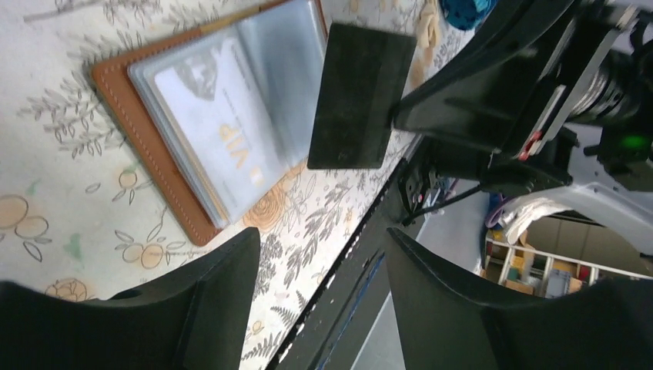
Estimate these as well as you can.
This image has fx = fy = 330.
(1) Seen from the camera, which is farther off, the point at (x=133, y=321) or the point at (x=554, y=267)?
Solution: The point at (x=554, y=267) is more distant.
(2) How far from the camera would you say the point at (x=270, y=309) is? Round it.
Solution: About 25 centimetres.
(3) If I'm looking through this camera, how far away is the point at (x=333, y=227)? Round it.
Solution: Depth: 30 centimetres.
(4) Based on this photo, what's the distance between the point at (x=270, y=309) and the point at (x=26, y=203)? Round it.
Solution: Estimated: 17 centimetres.
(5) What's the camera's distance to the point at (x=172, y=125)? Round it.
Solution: I'd estimate 16 centimetres.
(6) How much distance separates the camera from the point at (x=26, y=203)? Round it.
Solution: Somewhere near 13 centimetres.
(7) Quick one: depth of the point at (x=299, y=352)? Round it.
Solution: Around 29 centimetres.
